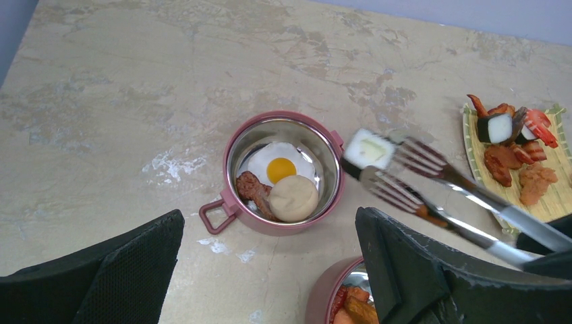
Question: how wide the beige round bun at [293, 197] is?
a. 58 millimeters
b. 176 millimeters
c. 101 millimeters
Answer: a.

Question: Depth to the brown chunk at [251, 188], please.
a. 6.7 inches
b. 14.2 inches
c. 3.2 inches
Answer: b.

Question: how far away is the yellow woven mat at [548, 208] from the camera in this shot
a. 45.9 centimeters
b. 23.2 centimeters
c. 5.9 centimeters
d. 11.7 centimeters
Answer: a.

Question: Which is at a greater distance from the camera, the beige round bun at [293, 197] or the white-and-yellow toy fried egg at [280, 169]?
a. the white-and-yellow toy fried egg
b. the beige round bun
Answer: a.

